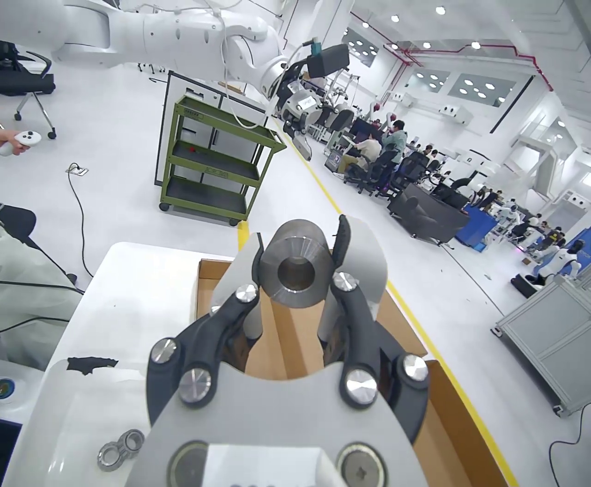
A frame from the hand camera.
Please report the distance between the lens and the spot at 394,140. Use a full sentence. Answer: The camera sees the spot at 394,140 at a depth of 3.50 meters.
Estimate the camera's range to the spot at 123,145. Use a full sentence. Answer: From where the picture was taken, the spot at 123,145 is about 2.01 meters away.
Tell me how far it is between the spot at 57,252 and the spot at 123,145. Use a full sentence. Answer: The spot at 123,145 lies at a distance from the spot at 57,252 of about 1.39 meters.
Camera-to-spot at 347,157 range? Use a full sentence. Answer: The distance from the camera to the spot at 347,157 comes out to 3.63 meters.
Compute the depth of the spot at 470,187 in camera coordinates. Use a full sentence. Answer: From where the picture was taken, the spot at 470,187 is about 2.60 meters away.
depth of the spot at 57,252
Use a full sentence. Answer: The camera sees the spot at 57,252 at a depth of 1.04 meters.
